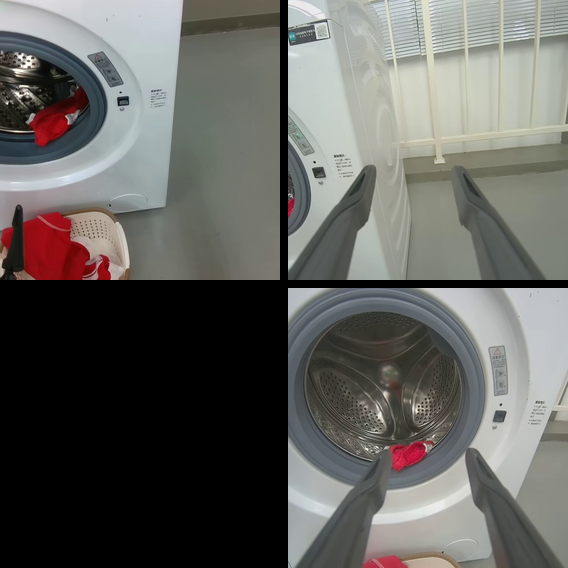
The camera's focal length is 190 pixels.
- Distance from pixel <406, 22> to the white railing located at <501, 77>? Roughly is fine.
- 657 millimetres
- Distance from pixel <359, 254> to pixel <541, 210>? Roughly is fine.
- 836 millimetres
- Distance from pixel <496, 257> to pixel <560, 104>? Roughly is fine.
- 1540 millimetres
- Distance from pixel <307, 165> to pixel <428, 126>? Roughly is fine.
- 1025 millimetres
